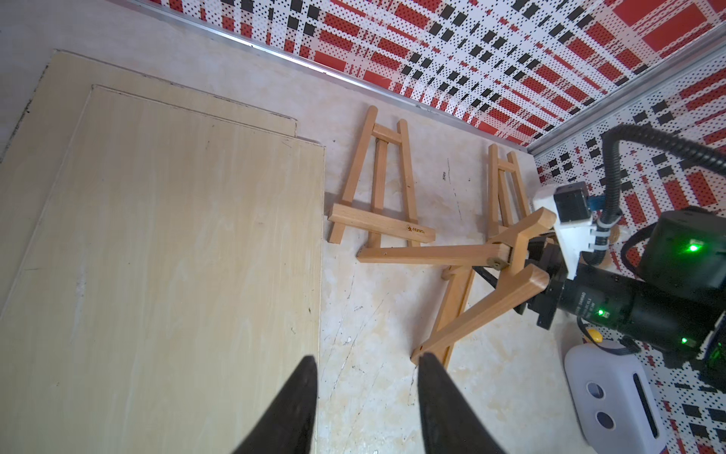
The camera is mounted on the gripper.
- L/R offset to the pale plywood board seen at (160, 319): left 9 inches
- tool tip to the wooden easel seen at (371, 221): 13 inches
- the pale plywood board seen at (160, 319) distance to camera: 11 inches
